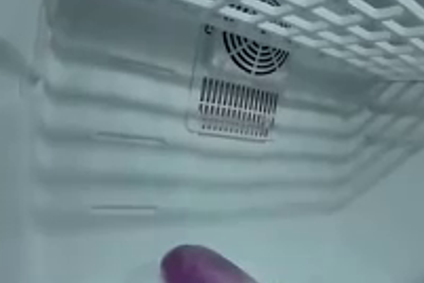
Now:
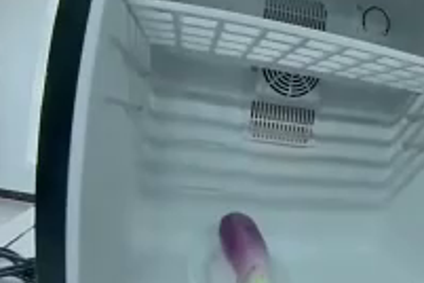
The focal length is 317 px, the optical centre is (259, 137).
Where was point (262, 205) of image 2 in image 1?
[204, 223]
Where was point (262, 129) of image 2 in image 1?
[213, 118]
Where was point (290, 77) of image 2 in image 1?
[257, 47]
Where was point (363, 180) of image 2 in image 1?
[321, 179]
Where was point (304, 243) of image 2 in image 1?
[259, 261]
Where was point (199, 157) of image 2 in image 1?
[124, 159]
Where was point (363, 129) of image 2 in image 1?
[325, 120]
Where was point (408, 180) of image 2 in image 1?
[373, 179]
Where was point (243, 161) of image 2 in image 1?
[187, 163]
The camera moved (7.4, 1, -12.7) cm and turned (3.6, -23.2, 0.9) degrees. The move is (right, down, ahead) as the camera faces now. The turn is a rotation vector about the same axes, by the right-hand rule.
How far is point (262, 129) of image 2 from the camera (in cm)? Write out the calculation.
In image 1: (213, 118)
Lens distortion: small
Without the rotation = (213, 118) rotated by (-3.6, 23.2, -0.9) degrees = (343, 138)
Parallax in x = 343 − 262 = 81 px
Pixels from centre = 343 − 259 = 84 px
Depth = (focal length × move right − pixels from centre × move ahead) / parallax = (317 × 7.4 − 84 × (-12.7)) / 81 = (2345.8 − (-1066.8)) / 81 = 3412.6 / 81 = 42.1 cm
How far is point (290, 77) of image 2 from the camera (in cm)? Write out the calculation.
In image 1: (257, 47)
Lens distortion: small
Without the rotation = (257, 47) rotated by (-3.6, 23.2, -0.9) degrees = (390, 61)
Parallax in x = 390 − 290 = 100 px
Pixels from centre = 390 − 259 = 131 px
Depth = (focal length × move right − pixels from centre × move ahead) / parallax = (317 × 7.4 − 131 × (-12.7)) / 100 = (2345.8 − (-1663.7)) / 100 = 4009.5 / 100 = 40.1 cm
